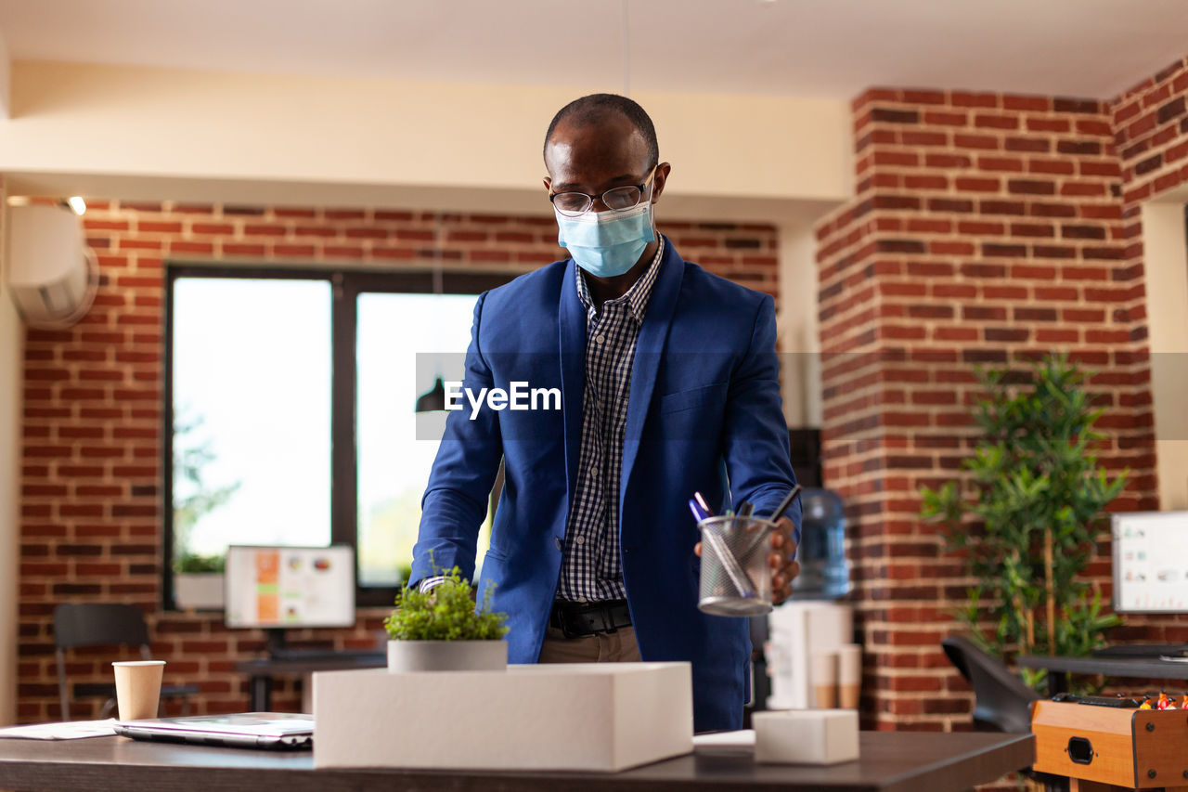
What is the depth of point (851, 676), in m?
4.859
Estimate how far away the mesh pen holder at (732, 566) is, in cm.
119.6
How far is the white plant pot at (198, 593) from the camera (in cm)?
568.0
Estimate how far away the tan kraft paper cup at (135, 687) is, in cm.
162.4
